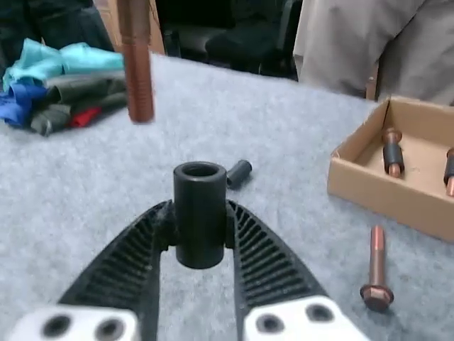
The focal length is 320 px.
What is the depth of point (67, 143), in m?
0.447
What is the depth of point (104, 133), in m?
0.457
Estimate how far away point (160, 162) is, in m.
0.387
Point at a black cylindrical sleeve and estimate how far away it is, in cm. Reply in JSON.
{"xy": [199, 214], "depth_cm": 11.4}
